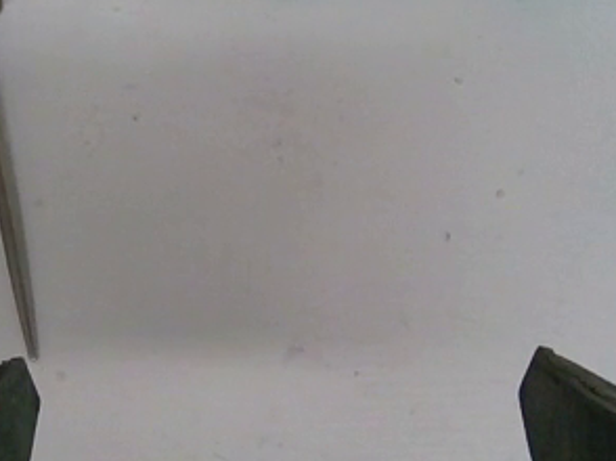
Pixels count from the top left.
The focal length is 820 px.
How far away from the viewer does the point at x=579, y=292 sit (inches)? Approx. 14.3 in
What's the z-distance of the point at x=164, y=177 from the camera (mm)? Approx. 370 mm
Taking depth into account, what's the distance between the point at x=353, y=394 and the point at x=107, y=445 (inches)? Approx. 4.1 in
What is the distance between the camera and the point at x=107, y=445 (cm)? Approx. 33.1 cm
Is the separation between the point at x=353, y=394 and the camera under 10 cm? No
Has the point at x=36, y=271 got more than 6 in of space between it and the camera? Yes
